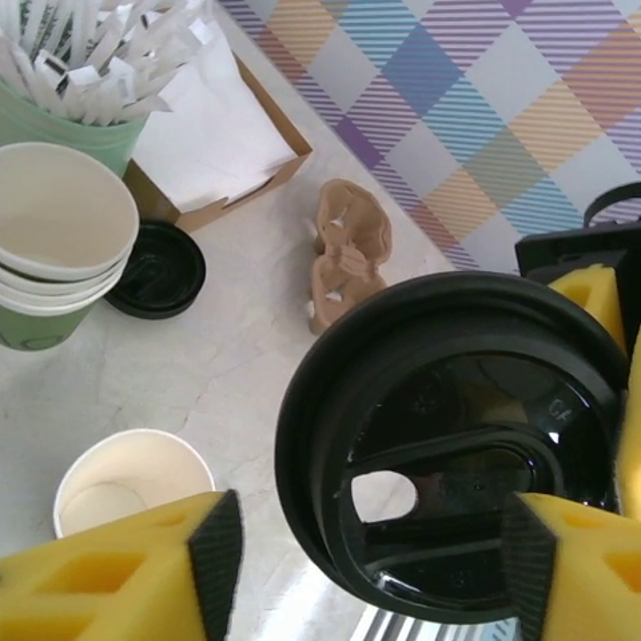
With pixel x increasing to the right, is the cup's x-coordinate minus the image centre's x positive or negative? negative
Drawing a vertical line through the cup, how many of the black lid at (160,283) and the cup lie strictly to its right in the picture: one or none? one
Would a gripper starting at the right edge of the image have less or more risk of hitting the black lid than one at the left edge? less
